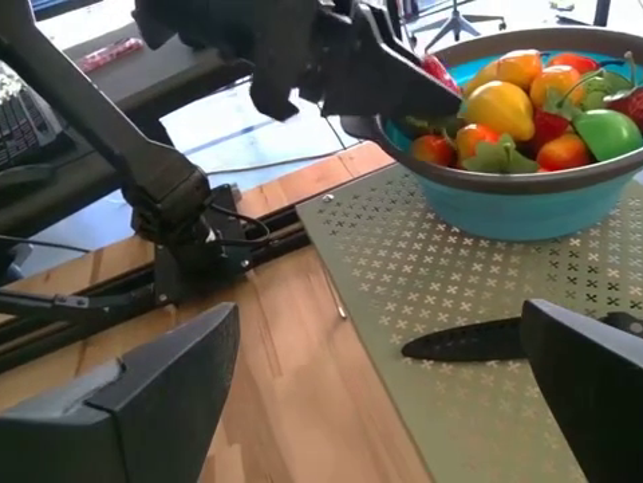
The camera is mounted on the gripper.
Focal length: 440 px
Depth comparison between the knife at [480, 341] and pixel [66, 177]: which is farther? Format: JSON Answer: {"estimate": "pixel [66, 177]"}
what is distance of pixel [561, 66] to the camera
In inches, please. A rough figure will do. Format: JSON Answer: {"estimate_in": 11}
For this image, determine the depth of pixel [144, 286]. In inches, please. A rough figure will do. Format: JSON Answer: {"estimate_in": 23}
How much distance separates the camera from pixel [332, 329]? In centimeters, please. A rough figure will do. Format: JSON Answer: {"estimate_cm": 47}
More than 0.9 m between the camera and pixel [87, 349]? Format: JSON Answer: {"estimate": false}
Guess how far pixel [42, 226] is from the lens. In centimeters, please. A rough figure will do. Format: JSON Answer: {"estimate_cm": 73}
